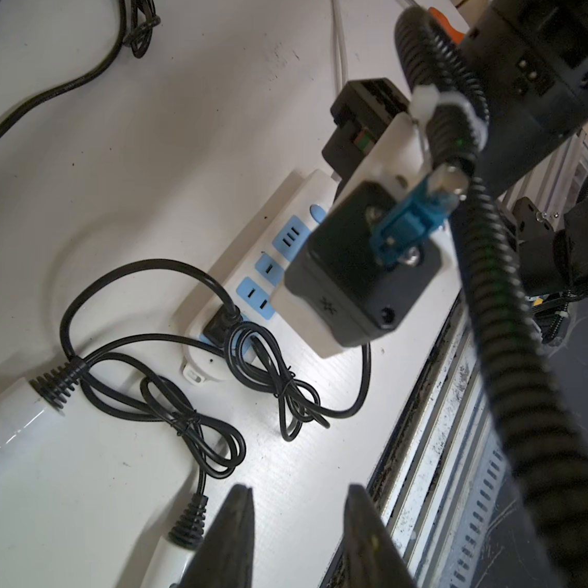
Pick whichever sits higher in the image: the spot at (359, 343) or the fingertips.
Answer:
the spot at (359, 343)
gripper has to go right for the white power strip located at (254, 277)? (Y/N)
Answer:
N
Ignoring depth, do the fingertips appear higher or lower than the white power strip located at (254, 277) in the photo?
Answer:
lower
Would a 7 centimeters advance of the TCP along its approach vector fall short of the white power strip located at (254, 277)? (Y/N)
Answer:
Y
